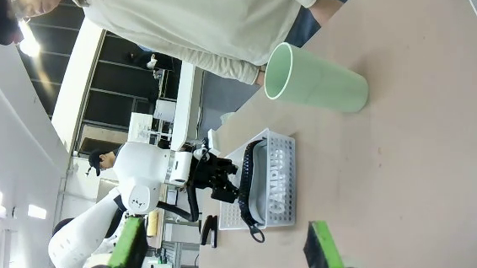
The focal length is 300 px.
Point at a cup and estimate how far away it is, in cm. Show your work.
Location: (317, 80)
Opposite edges: (312, 107), (321, 58)
Span in the image = sqrt((321 - 312)**2 + (107 - 58)**2) = 50 px
Real span ~ 7.5 cm
Distance = focal length * real span / span in the image = 300 * 7.5 / 50 = 45.0 cm
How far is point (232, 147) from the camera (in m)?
1.065
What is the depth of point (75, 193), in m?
5.155
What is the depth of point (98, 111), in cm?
589.0
